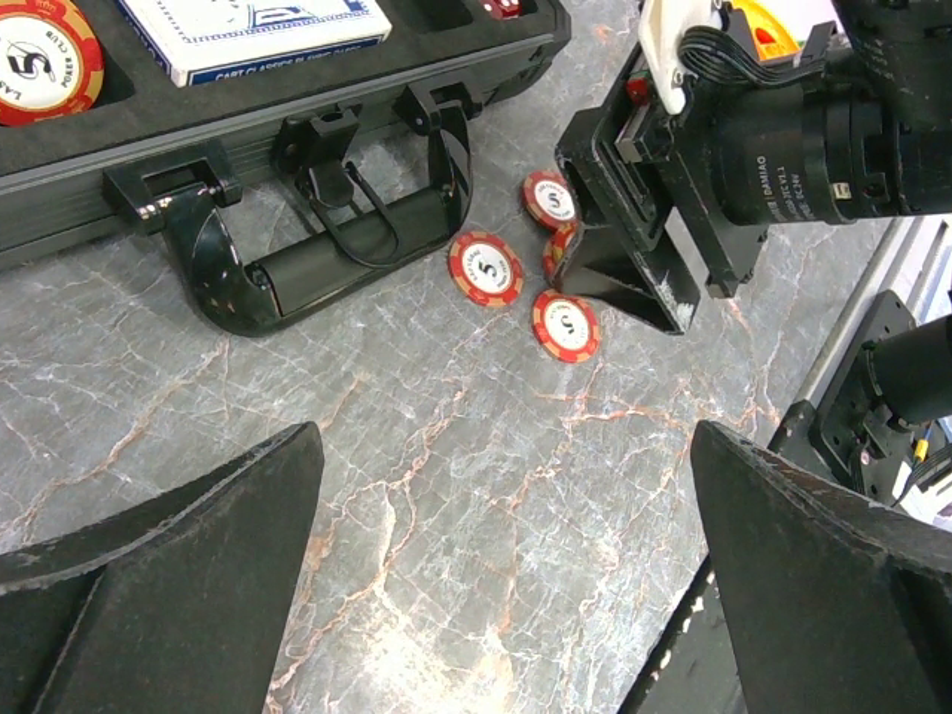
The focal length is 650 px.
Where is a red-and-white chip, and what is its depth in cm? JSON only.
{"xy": [484, 264], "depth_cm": 30.9}
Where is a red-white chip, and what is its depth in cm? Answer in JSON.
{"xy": [545, 192], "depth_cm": 35.0}
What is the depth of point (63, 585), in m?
0.064
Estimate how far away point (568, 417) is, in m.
0.306
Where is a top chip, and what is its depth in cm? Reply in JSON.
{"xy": [15, 45], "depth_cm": 18.1}
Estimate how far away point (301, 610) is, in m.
0.217
